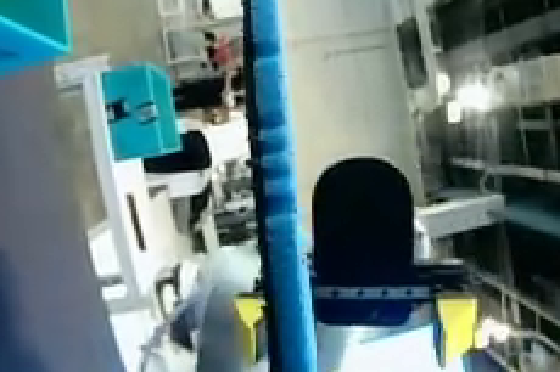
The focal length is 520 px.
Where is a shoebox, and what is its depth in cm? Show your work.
Pixel: (140, 105)
Edges: (133, 67), (148, 156)
Size in pixels = √((148 - 133)² + (156 - 67)²) = 90 px
Physical size ≈ 28.0 cm
Distance from the camera = focal length × physical size / size in pixels = 520 × 28.0 / 90 = 161.8 cm
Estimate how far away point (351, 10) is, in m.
8.822
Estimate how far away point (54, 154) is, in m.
0.887
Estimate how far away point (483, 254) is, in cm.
865.1
